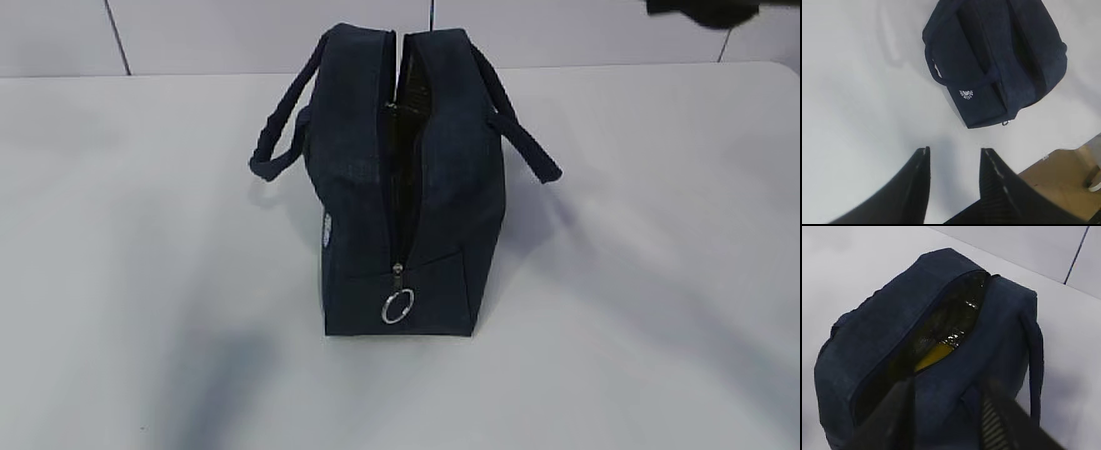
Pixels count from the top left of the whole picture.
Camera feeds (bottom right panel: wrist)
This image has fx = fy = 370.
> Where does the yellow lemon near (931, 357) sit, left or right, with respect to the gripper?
left
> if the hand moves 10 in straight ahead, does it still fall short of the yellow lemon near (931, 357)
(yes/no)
no
